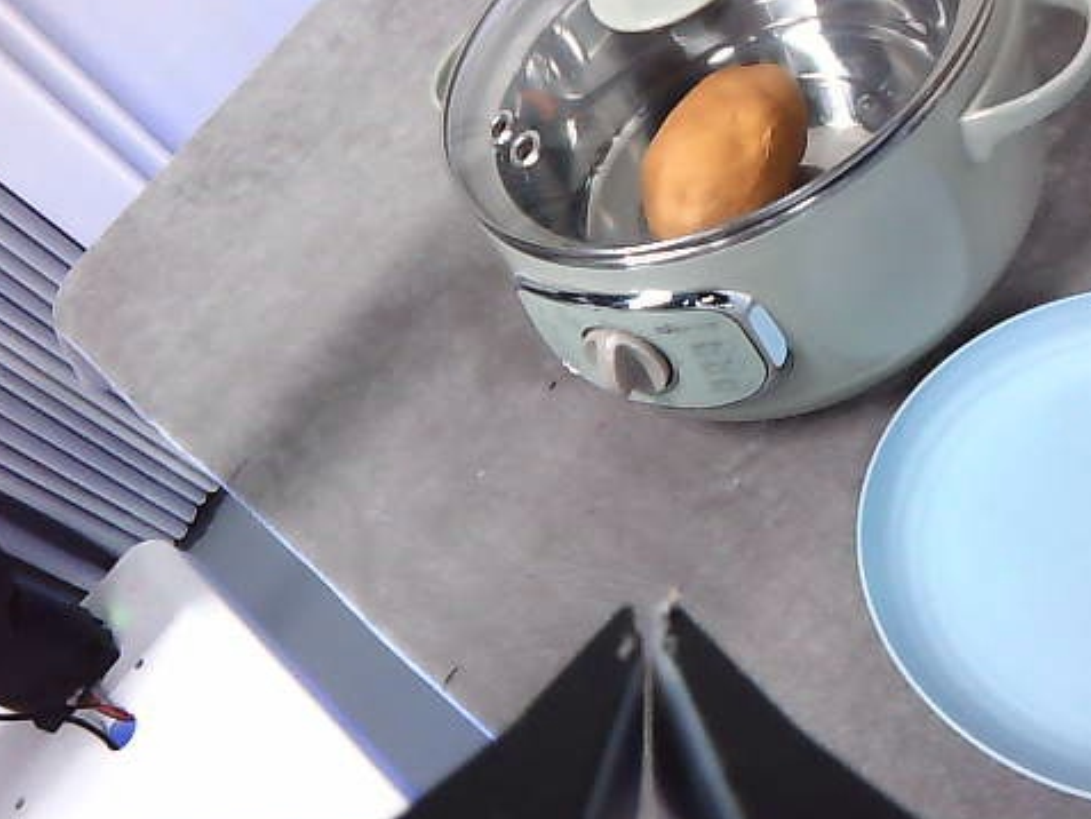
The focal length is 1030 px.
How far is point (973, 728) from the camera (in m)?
0.36
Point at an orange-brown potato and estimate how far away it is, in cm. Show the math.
Location: (723, 147)
Endpoints: (642, 173), (809, 118)
Apparent span = √((809 − 642)² + (173 − 118)²) = 176 px
True span ≈ 7.9 cm
Depth = focal length × true span ÷ apparent span = 1030 × 7.9 ÷ 176 = 46.2 cm
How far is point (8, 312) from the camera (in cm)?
138.9
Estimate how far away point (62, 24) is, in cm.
128.1
